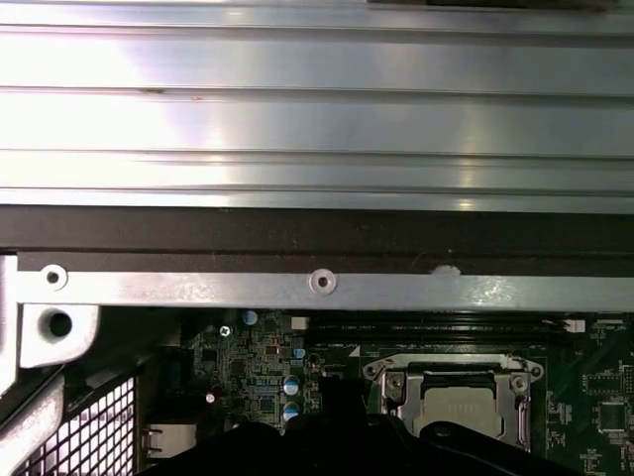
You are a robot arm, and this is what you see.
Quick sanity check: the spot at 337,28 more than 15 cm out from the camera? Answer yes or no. Yes.
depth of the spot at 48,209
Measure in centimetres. Around 7.1 cm.
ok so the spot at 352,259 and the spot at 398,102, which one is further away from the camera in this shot The spot at 398,102 is further.
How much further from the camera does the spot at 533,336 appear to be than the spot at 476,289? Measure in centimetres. About 14.7 cm.
